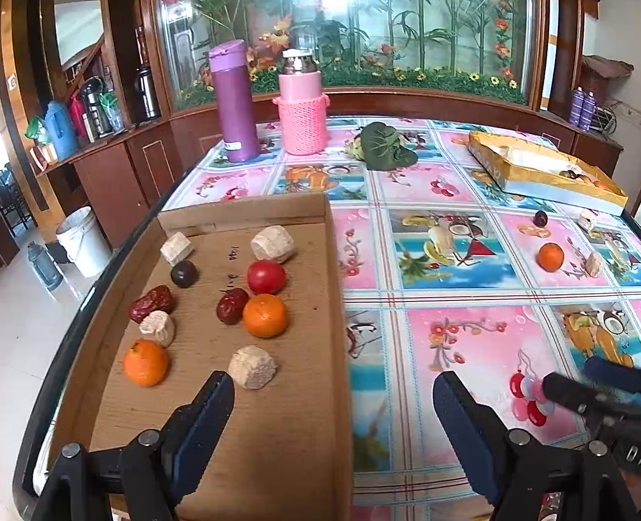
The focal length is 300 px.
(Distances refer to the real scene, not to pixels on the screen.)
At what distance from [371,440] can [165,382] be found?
15.6cm

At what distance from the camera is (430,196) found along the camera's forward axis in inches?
14.56

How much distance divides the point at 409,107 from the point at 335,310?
1.282 meters

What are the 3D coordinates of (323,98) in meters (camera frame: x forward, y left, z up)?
(0.451, -0.002, 0.269)

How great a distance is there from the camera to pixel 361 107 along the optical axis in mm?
1213

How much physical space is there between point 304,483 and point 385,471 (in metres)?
0.049

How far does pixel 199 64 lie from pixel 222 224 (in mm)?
1313

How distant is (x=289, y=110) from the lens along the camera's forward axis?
0.451 m

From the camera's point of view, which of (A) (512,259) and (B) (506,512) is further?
(A) (512,259)

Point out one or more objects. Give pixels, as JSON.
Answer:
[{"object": "cardboard tray", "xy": [335, 335]}]

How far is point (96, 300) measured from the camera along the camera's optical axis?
273 millimetres

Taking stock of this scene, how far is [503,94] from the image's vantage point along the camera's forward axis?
112.8 centimetres

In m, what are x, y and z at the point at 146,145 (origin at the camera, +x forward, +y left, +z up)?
(1.233, 0.851, 0.587)

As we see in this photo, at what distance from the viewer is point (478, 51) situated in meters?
1.054

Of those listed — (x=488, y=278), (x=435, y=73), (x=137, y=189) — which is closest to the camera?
(x=488, y=278)

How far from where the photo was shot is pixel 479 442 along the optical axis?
0.065m

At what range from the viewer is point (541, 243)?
0.291m

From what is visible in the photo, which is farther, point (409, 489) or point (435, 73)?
point (435, 73)
